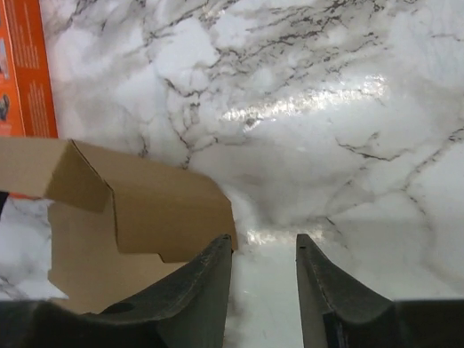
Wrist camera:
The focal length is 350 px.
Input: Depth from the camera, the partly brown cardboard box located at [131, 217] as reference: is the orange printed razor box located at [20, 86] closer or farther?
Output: Farther
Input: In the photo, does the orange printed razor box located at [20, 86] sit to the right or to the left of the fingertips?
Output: Left
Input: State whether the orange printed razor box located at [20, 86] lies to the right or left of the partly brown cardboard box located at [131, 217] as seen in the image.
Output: Left
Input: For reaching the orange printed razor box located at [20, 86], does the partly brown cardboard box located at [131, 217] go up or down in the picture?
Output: Up
